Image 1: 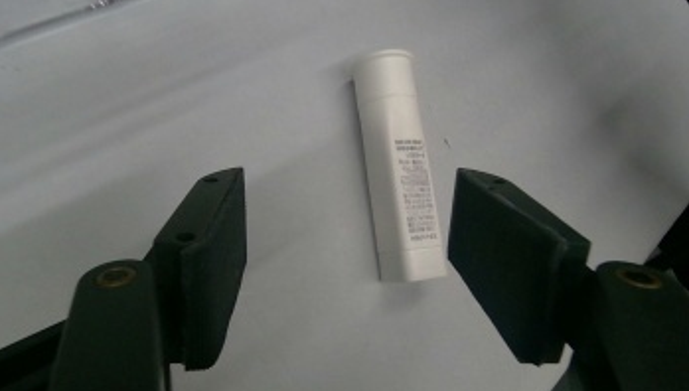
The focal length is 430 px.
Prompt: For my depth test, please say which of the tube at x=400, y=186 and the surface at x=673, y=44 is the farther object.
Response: the surface at x=673, y=44

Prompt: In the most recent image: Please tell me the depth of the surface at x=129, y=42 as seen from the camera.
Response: 15.0 centimeters

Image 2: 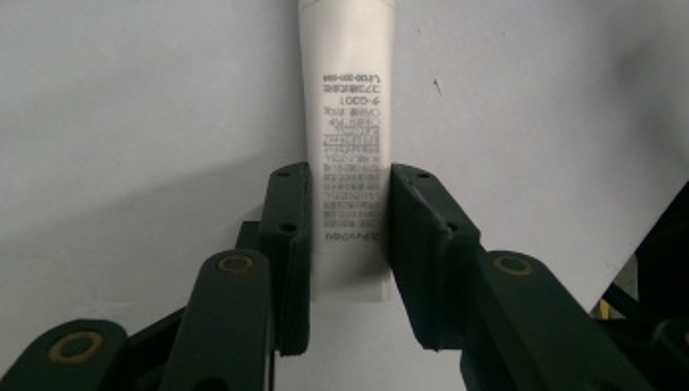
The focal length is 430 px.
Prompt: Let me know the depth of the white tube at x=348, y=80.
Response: 9.7 centimeters

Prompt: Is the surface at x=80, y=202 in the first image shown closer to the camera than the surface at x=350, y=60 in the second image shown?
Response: no

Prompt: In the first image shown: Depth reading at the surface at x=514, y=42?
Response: 25.0 centimeters

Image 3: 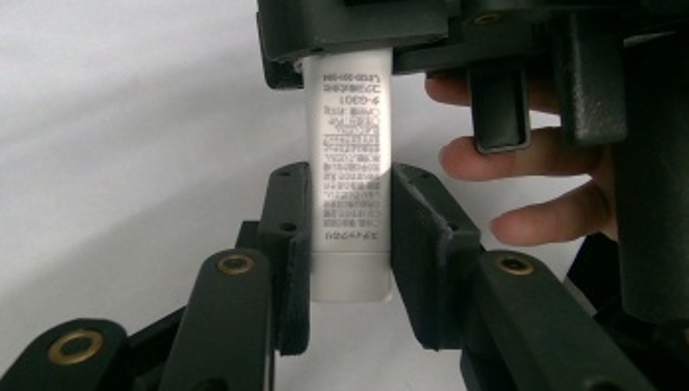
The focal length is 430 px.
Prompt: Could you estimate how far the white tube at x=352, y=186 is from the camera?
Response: 10.0 centimeters

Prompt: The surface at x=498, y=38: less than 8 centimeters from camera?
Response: no

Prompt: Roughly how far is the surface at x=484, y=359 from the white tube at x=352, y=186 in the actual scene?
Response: 4.5 centimeters

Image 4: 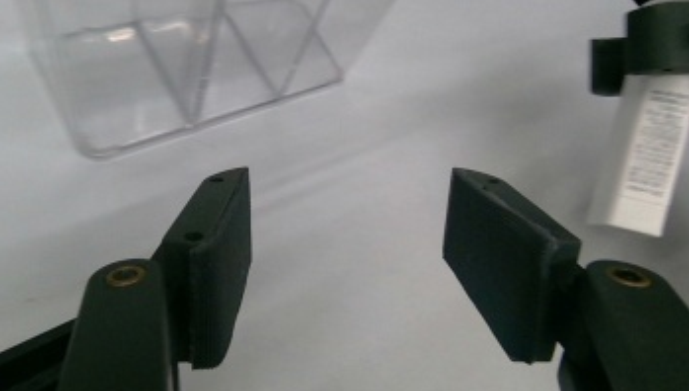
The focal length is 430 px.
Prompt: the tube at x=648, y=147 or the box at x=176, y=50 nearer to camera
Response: the box

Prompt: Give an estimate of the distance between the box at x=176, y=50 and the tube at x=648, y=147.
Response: 17.4 centimeters

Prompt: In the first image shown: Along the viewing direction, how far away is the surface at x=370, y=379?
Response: 16.4 centimeters

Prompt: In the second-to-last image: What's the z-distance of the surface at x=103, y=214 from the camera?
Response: 13.6 centimeters

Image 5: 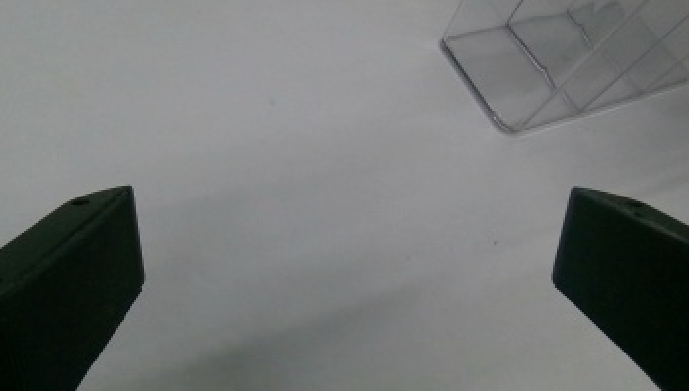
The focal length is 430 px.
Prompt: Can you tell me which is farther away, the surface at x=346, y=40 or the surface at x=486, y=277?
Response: the surface at x=346, y=40

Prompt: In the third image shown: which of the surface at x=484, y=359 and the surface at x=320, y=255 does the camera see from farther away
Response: the surface at x=320, y=255

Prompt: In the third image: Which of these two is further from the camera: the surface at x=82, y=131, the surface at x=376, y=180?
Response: the surface at x=82, y=131

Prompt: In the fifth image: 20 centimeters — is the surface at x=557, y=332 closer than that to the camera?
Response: yes

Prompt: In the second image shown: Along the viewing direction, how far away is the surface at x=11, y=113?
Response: 8.4 centimeters

